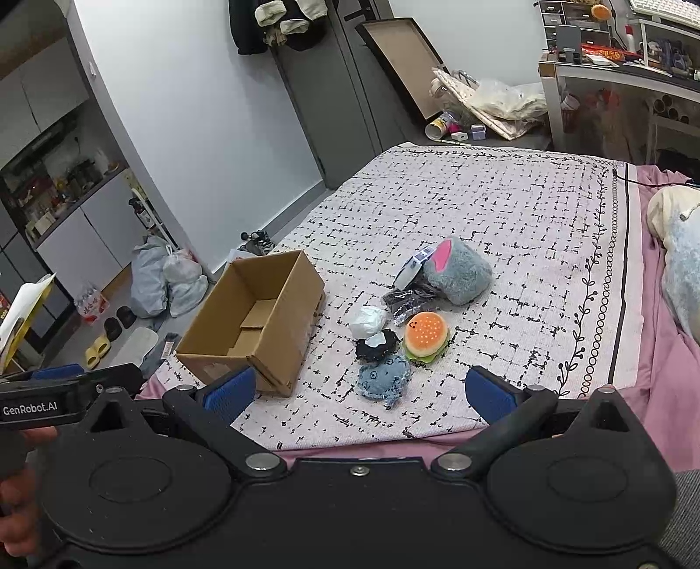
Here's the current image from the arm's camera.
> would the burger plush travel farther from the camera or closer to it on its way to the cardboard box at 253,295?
farther
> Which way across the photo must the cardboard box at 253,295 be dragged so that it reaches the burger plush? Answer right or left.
right
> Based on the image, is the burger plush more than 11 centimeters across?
no
